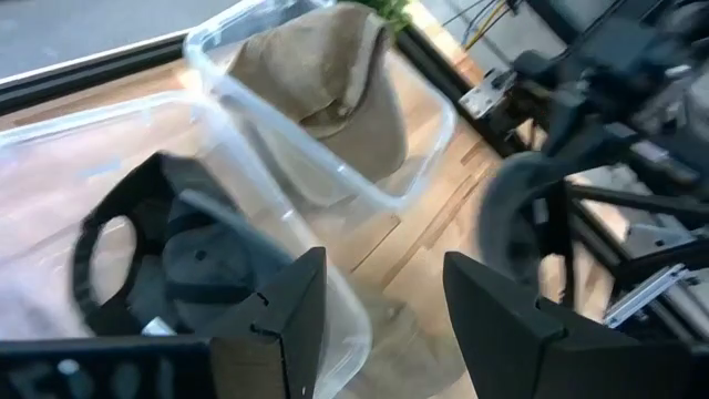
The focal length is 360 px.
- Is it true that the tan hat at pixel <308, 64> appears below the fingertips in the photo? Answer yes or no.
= No.
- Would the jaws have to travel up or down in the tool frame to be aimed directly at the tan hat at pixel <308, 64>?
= up
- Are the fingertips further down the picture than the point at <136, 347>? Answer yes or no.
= No.
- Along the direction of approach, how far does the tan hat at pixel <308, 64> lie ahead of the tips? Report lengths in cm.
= 32.0
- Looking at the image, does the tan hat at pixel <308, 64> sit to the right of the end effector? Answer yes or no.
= No.
